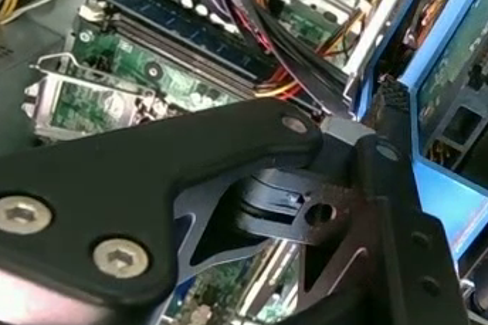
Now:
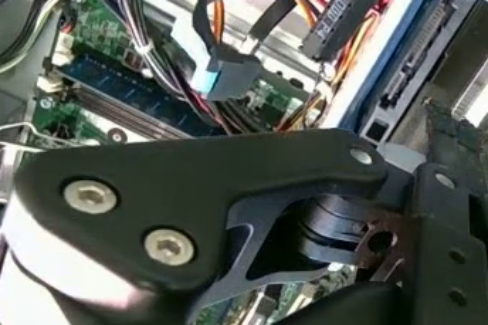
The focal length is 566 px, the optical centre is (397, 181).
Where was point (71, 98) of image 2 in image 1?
[111, 29]
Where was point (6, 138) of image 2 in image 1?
[48, 67]
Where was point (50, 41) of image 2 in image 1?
out of view
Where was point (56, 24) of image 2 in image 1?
out of view
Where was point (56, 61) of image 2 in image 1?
out of view
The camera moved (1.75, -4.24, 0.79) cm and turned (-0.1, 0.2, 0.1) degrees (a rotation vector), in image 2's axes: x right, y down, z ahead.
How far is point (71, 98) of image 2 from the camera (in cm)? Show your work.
Match in image 1: (111, 29)
Lens distortion: small
With the camera's turn undone = (111, 29) rotated by (0.1, -0.2, -0.1) degrees = (108, 28)
Disparity in y = 28 - 98 = -70 px
Pixels from centre = 28 - 181 = -153 px
Depth = (focal length * move down - pixels from centre * move ahead) / disparity = (566 * (-4.24) - (-153) * 0.79) / (-70) = (-2399.84 - (-120.87)) / (-70) = -2278.97 / (-70) = 32.6 cm
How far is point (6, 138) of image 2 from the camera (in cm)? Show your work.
Match in image 1: (48, 67)
Lens distortion: too large to triangulate
Estimated depth: about 32.1 cm
